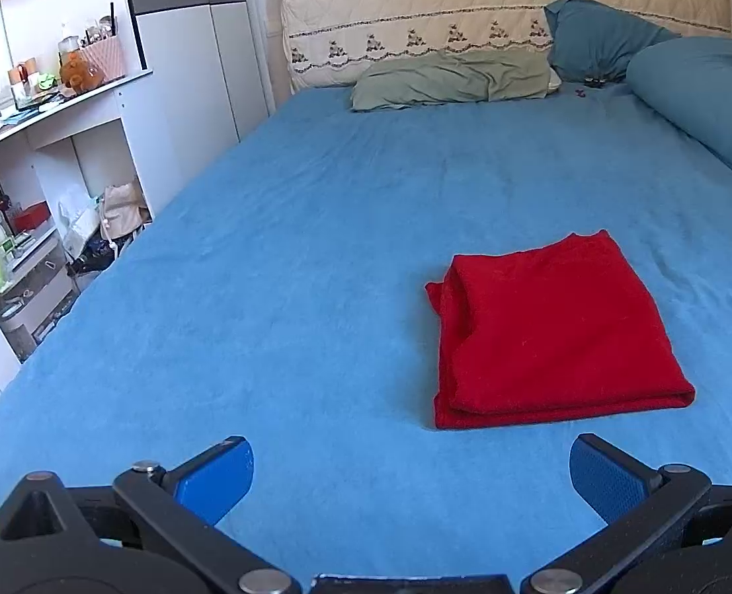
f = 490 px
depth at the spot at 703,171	0.738 m.
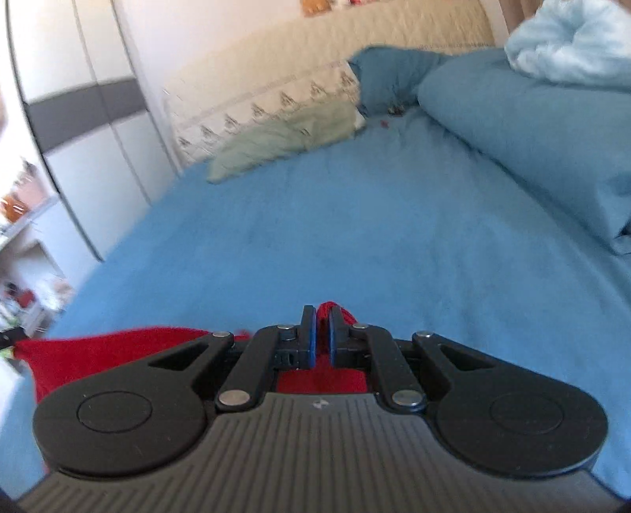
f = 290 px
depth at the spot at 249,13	1.127 m.
